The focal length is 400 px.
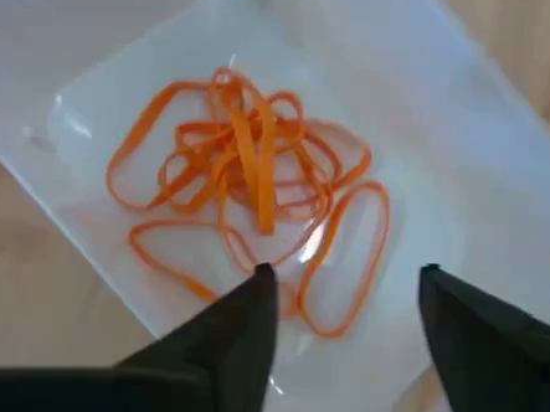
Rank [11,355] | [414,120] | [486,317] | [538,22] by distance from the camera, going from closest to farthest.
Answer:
1. [486,317]
2. [11,355]
3. [414,120]
4. [538,22]

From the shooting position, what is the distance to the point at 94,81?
19.4 centimetres

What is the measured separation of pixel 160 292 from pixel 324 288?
0.075 m

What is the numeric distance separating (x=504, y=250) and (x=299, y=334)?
0.118 metres

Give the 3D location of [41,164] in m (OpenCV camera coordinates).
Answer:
(-0.102, -0.018, 0.188)

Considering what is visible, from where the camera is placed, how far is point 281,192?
191mm

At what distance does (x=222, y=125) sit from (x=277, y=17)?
0.064 m

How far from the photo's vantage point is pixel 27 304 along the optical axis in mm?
180

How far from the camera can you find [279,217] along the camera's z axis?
19.0cm

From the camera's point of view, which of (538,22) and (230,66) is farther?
(538,22)

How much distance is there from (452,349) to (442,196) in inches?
5.29

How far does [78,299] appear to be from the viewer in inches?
7.16

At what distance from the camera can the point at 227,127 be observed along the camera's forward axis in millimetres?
188

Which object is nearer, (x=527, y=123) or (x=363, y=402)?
(x=363, y=402)

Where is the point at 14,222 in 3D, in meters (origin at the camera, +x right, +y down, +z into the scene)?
(-0.112, 0.007, 0.184)

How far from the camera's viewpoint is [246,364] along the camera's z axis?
0.074 meters

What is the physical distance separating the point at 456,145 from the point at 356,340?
4.47 inches

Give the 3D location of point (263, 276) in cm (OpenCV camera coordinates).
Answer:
(-0.3, 1.7, 10.0)

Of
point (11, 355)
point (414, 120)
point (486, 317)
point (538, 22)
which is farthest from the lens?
point (538, 22)

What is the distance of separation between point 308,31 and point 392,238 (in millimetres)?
112

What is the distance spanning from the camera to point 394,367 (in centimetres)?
19.0

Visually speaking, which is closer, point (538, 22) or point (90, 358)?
point (90, 358)

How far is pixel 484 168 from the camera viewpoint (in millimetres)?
207
